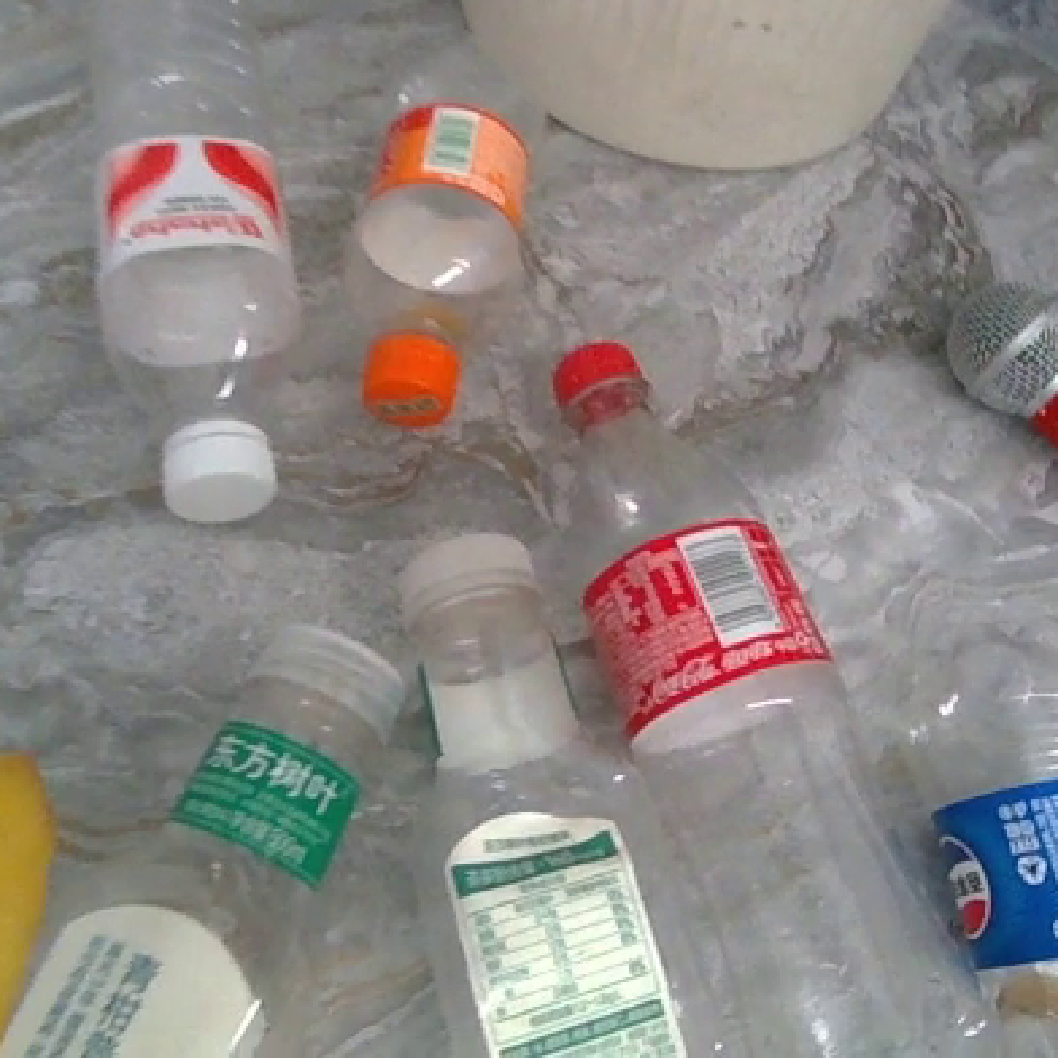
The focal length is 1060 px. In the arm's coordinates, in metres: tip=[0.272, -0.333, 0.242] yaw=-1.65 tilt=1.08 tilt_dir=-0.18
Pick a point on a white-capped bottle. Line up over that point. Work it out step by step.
White-capped bottle: at (198, 282)
Spot straight below the gripper: (433, 1031)
Error right in the picture ≈ -0.086 m
Error up in the picture ≈ 0.195 m
Picture right, in the arm's axes = (cos(yaw), sin(yaw)) = (cos(-1.65), sin(-1.65)) = (-0.079, -0.997)
Picture up, in the arm's axes = (-sin(yaw), cos(yaw)) = (0.997, -0.079)
Move = error right × picture right + error up × picture up = -0.086 × (-0.079, -0.997) + 0.195 × (0.997, -0.079) = (0.201, 0.070) m
Goal = tip + move = (0.272, -0.333) + (0.201, 0.070) = (0.473, -0.263) m
Distance to move = √(0.201² + 0.070²) = 0.213 m
Lined up to begin with (within 0.02 m)? 0.213 ≥ 0.02, so no
